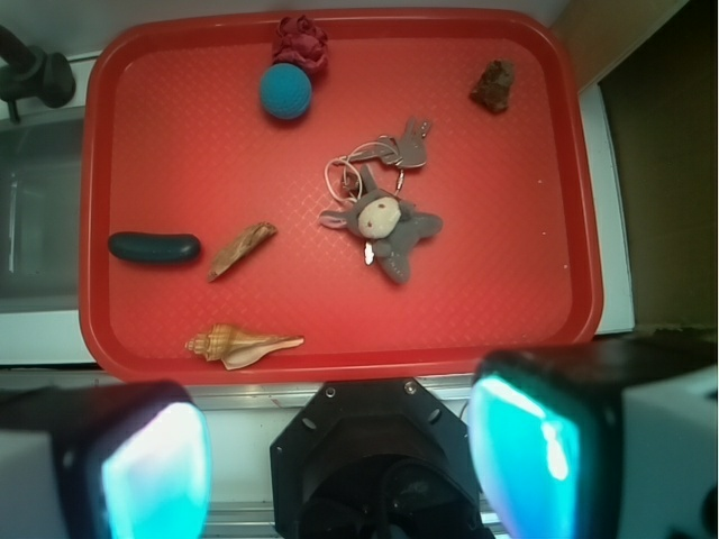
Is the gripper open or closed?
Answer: It is open.
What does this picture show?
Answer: A red tray with a handful of small objects spread out on it, seen from above with a gripper's two fingers at the bottom edge.
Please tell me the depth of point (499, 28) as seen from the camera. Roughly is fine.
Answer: About 0.31 metres.
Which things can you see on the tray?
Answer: There is a blue ball, a dark red ruffled object, a brown rough lump, a grey plush toy with cords and a flat grey animal-shaped piece, a dark rounded stick-like object, a piece of wood and a seashell.
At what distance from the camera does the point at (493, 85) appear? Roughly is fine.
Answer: About 0.29 metres.
